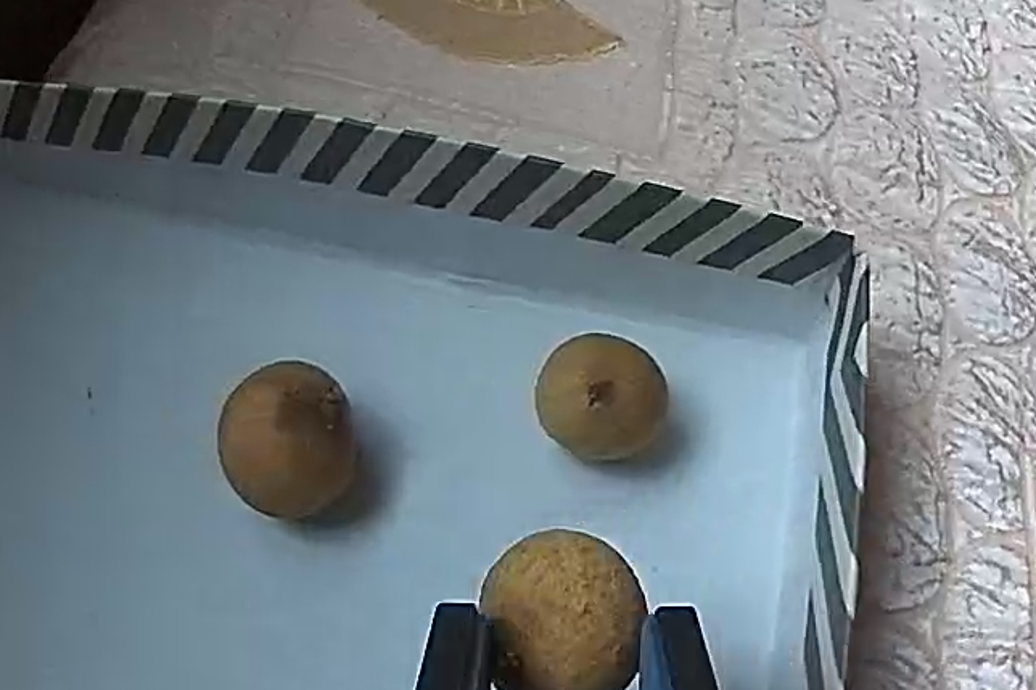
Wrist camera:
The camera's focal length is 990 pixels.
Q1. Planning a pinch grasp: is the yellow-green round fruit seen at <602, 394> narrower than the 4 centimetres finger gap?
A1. Yes.

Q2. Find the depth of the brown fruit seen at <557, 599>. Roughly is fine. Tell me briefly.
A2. Approximately 12 centimetres.

